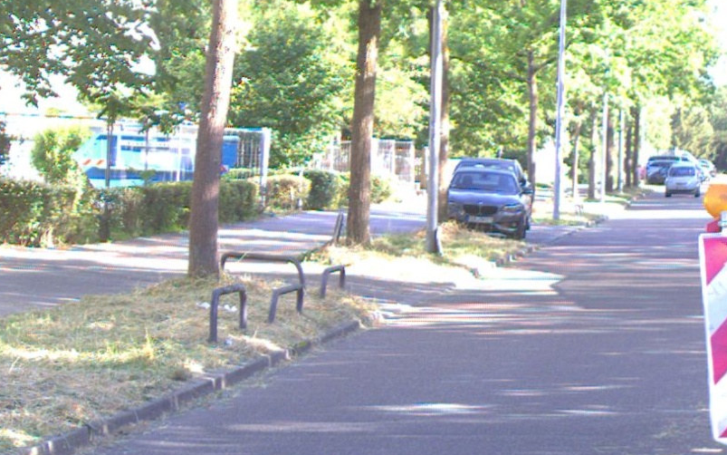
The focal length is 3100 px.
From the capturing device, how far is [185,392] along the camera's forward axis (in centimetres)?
2039

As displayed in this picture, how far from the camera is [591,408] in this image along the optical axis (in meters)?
20.5

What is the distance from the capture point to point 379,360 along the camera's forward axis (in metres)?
25.6

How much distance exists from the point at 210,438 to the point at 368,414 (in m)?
1.98

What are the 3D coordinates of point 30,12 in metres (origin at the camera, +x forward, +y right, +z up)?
(49.28, -5.30, 3.41)

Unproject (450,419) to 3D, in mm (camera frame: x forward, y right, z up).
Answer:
(19746, 549, -1207)

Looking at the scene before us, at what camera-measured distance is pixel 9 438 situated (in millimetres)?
16500

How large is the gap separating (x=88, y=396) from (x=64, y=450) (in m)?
2.15

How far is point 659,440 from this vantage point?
716 inches

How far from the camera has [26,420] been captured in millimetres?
17330

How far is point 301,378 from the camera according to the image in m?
23.4

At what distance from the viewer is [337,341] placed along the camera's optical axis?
26.9 m

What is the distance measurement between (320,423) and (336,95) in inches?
2386

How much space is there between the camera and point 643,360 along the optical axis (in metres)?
25.3

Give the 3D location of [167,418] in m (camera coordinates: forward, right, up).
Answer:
(19.16, -1.21, -1.17)
